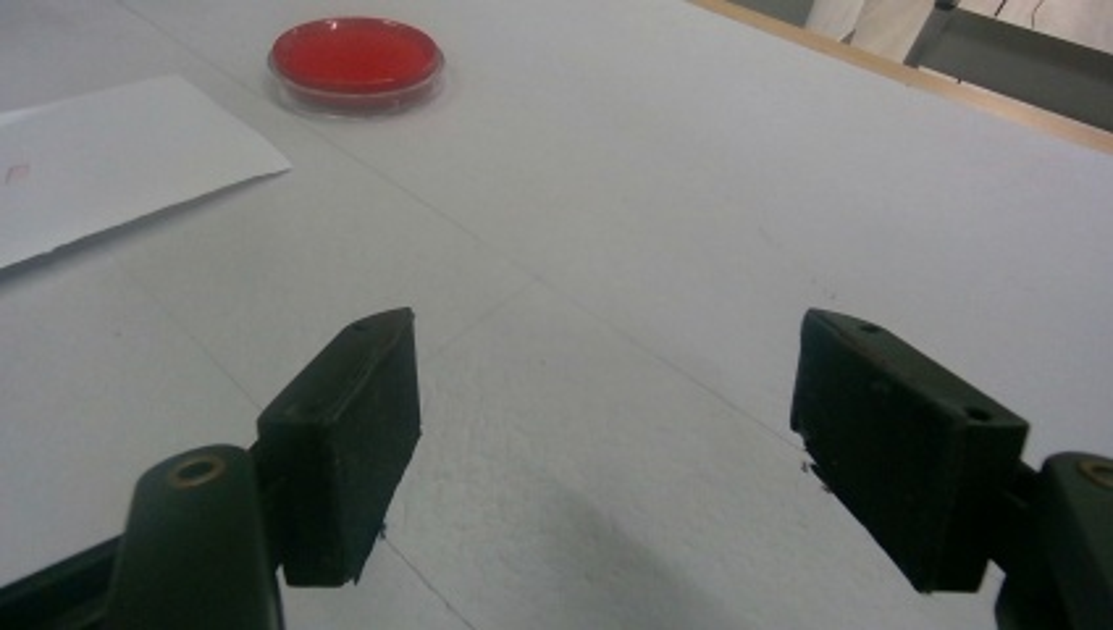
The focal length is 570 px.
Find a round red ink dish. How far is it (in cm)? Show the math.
Location: (358, 66)
Opposite edges: (271, 68), (439, 68)
Apparent span = 439 − 271 = 168 px
Actual span ≈ 7.3 cm
Depth = focal length × actual span ÷ apparent span = 570 × 7.3 ÷ 168 = 24.8 cm
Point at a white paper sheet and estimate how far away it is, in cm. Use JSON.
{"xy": [122, 150], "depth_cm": 21.7}
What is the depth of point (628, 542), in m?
0.137
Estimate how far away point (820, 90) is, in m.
0.326
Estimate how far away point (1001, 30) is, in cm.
130.0
